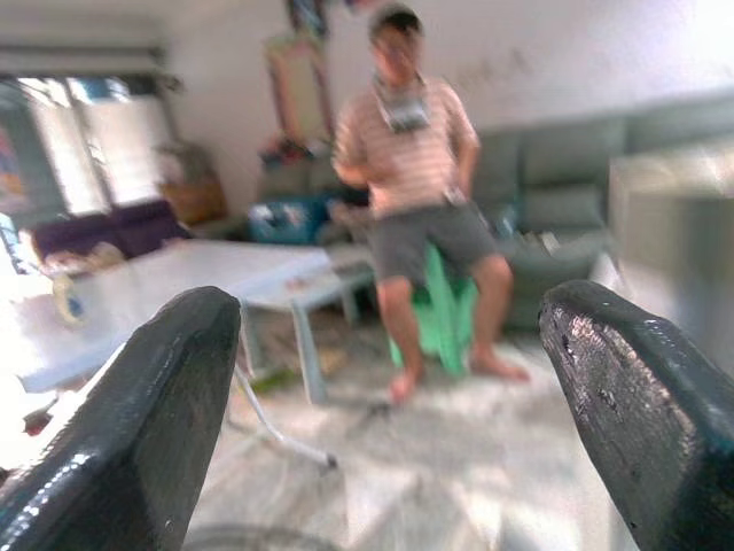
Tell me how far it is between the surface at <23, 381> and the surface at <196, 339>.
About 36.9 in.
Is the surface at <23, 381> more than 50 in from where the picture was taken?
no
What's the depth to the surface at <196, 339>?
The depth is 3.0 in.
Find the distance between the surface at <395, 522> and the camera.
43.6 in, roughly.
What's the camera's distance to the surface at <676, 466>?
Roughly 2.4 in.
What's the depth to the surface at <631, 436>?
It's roughly 2.7 in from the lens.
When you look at this photo, can you tell me which of the two, the surface at <215, 442> or the surface at <642, 431>, is positioned farther away from the camera that took it?
Looks like the surface at <215, 442>.
